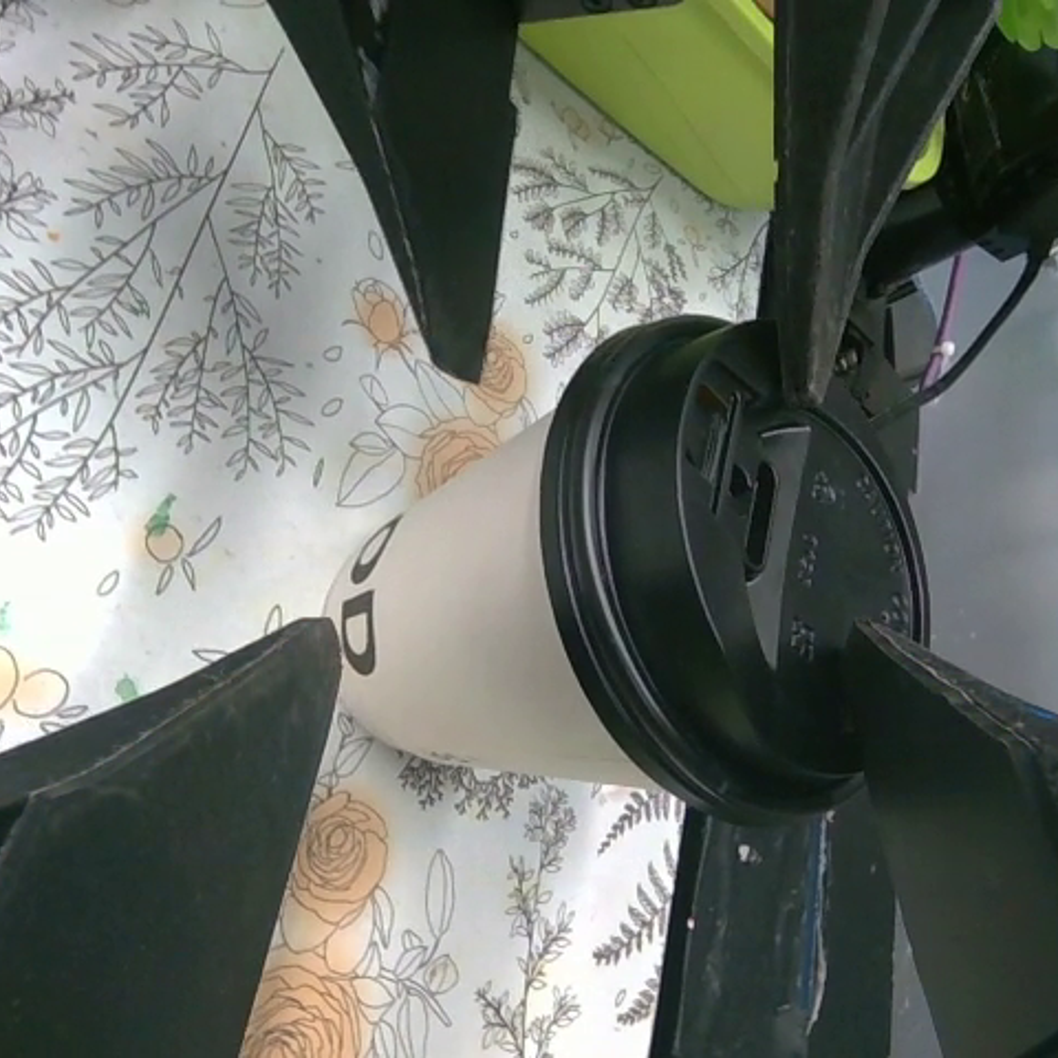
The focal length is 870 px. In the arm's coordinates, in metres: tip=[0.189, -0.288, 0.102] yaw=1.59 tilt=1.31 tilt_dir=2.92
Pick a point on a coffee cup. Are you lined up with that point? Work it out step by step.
Coffee cup: at (627, 600)
Spot straight below the gripper: (589, 641)
Gap right in the image ≈ -0.012 m (measured in the arm's xy plane; from this camera angle, the point appears right of the landing spot)
Gap up in the image ≈ 0.001 m
Image right, in the arm's axes = (cos(yaw), sin(yaw)) = (cos(1.59), sin(1.59)) = (-0.019, 1.000)
Image up, in the arm's axes = (-sin(yaw), cos(yaw)) = (-1.000, -0.019)
Move = gap right × image right + gap up × image up = -0.012 × (-0.019, 1.000) + 0.001 × (-1.000, -0.019) = (-0.001, -0.012) m
New position = tip + move = (0.189, -0.288) + (-0.001, -0.012) = (0.188, -0.300) m
Length of the move = √((-0.001)² + (-0.012)²) = 0.012 m
Lined up (within 0.02 m)? 0.012 < 0.02, so yes
